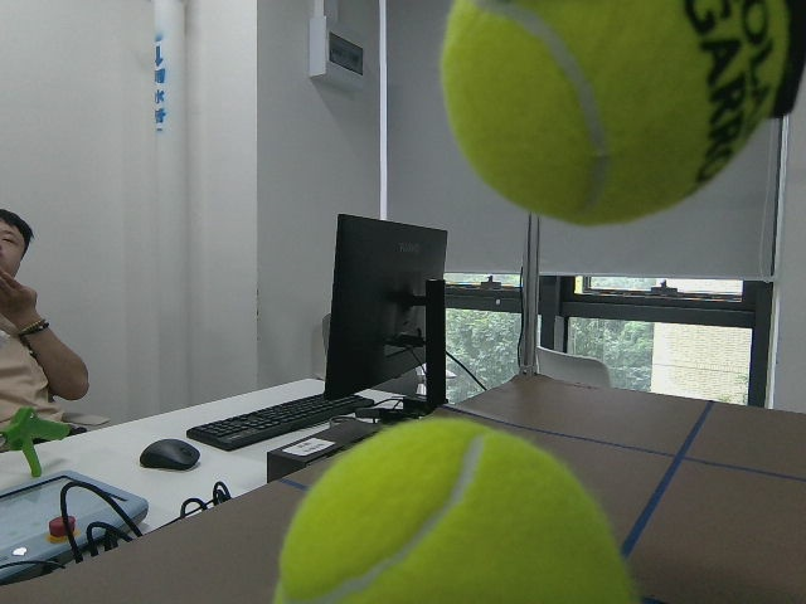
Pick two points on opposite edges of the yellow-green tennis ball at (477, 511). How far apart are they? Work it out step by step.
Actual size ≈ 5.1 cm
Endpoints: (297, 511), (600, 511)
Apparent size = 600 - 297 = 303 px
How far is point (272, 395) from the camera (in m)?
1.559
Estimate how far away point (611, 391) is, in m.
1.227
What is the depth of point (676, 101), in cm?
10.7
